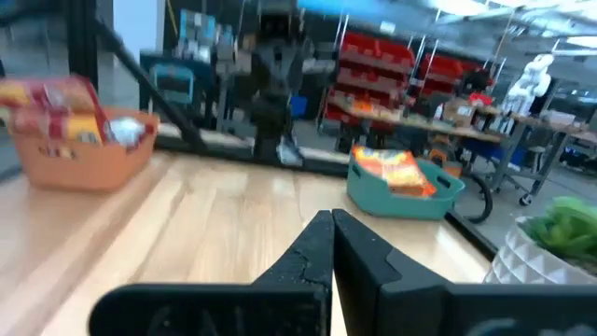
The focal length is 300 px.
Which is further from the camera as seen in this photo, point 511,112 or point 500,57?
point 500,57

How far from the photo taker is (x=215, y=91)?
8.677ft

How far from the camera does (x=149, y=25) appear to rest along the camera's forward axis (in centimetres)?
423.9

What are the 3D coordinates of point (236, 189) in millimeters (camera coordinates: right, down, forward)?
(-111, 35, 528)

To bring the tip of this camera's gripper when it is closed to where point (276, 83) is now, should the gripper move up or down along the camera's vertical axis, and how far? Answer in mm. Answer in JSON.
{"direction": "up", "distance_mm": 127}

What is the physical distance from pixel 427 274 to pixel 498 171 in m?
3.781

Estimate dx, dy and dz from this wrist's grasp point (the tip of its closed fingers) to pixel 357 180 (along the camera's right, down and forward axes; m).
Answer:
(0.096, 0.002, 0.446)

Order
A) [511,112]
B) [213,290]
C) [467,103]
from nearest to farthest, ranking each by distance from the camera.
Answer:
[213,290], [511,112], [467,103]

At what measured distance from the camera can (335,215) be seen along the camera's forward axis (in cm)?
10.0

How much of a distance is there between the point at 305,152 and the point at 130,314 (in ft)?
2.388

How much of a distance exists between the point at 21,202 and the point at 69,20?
32.9 centimetres

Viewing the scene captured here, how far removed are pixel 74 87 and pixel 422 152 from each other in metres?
2.954

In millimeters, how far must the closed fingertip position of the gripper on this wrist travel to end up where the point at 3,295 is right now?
311

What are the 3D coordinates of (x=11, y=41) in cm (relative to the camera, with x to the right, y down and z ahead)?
(-386.1, -170.9, 401.4)

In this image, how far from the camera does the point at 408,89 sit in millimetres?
4210

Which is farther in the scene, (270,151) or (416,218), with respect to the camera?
(270,151)

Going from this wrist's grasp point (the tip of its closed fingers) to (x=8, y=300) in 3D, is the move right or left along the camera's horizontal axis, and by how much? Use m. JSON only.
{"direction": "left", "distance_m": 0.254}

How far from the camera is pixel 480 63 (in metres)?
4.562

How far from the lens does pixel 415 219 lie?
1.835 ft

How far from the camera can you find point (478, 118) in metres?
3.430

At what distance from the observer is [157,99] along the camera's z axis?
579 mm

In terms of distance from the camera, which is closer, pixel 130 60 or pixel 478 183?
pixel 130 60

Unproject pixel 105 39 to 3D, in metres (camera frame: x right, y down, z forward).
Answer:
(-0.348, -0.232, 0.535)

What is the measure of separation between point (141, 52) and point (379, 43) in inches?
111.42

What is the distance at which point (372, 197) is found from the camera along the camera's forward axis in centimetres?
52.5

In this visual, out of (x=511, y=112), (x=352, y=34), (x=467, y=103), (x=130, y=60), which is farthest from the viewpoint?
(x=352, y=34)

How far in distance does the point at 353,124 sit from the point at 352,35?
4.655 feet
